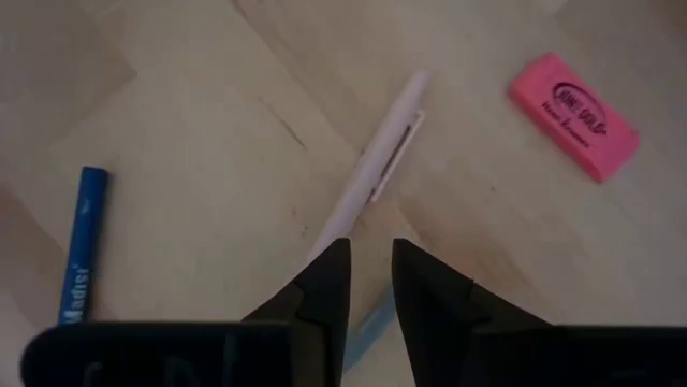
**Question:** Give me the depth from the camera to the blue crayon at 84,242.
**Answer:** 128 millimetres

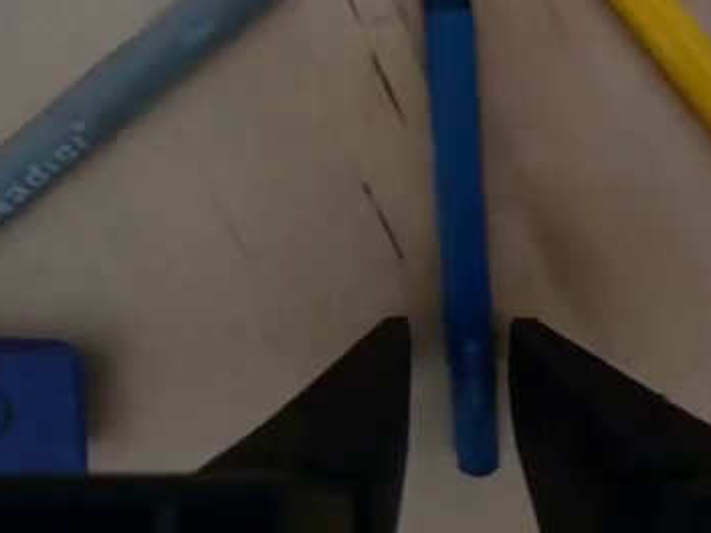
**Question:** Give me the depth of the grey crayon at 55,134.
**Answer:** 101 millimetres

